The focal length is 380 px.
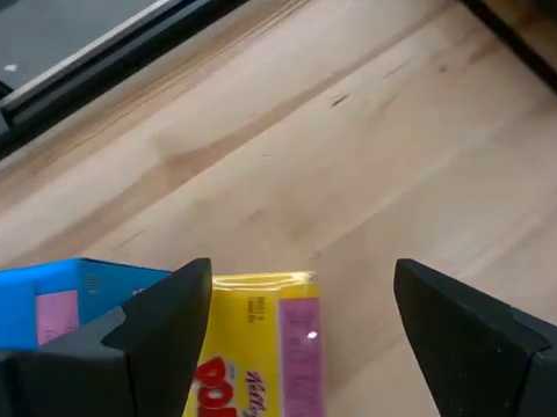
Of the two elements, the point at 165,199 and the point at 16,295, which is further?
the point at 165,199

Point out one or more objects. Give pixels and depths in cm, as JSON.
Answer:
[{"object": "yellow box", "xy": [261, 343], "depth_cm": 11.2}]

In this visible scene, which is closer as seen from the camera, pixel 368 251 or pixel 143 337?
pixel 143 337

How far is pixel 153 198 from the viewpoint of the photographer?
254 mm

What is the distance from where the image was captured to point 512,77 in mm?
255

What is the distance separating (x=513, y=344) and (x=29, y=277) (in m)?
0.13

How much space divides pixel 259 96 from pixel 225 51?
0.153 ft

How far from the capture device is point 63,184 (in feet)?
0.86

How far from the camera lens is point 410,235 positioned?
234 millimetres

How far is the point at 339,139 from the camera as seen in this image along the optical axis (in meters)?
0.25

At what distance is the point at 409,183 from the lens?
24.2 centimetres

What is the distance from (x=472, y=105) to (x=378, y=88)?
0.207 feet

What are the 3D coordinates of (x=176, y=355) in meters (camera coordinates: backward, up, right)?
(-0.077, -0.030, -0.021)

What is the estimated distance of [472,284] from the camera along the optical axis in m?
0.22

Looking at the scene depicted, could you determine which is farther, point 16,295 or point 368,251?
point 368,251

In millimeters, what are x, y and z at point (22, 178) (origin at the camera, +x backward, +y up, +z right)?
(-266, 21, -184)

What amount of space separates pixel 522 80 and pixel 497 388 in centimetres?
25.5

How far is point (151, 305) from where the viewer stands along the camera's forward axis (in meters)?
0.07
